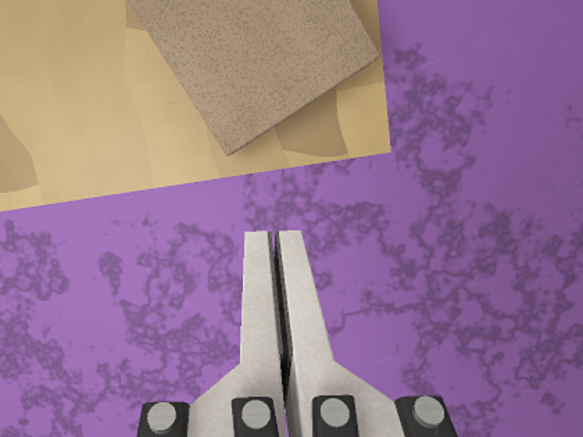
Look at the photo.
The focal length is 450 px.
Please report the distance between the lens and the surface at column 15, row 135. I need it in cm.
Roughly 27.3cm.

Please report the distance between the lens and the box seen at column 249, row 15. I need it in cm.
Roughly 23.5cm.

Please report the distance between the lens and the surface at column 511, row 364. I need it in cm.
Roughly 31.6cm.

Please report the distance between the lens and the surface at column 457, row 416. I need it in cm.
Roughly 32.2cm.

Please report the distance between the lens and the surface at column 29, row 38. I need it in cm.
Roughly 26.3cm.

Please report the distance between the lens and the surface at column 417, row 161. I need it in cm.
Roughly 28.9cm.

